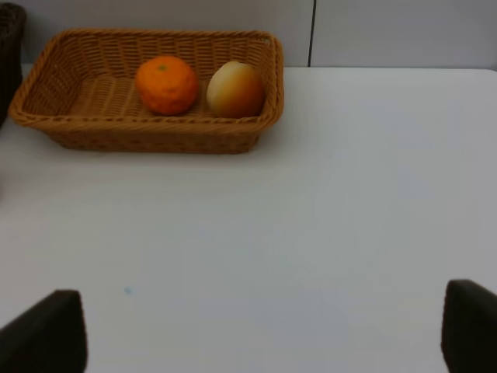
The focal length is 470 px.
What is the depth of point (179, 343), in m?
0.396
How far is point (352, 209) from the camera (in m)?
0.497
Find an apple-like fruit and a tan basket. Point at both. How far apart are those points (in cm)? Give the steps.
Apple-like fruit: pixel (235, 89), depth ~ 52.5 cm
Tan basket: pixel (147, 139), depth ~ 52.9 cm
Gap in the image plane ~ 11.4 cm
Depth gap = 52.9 - 52.5 = 0.4 cm
Total distance = sqrt(gap in the image plane**2 + depth gap**2) = sqrt(11.4**2 + 0.4**2) = 11.4 cm
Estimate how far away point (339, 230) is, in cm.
47.8
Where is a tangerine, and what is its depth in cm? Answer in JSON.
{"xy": [167, 85], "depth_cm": 55.6}
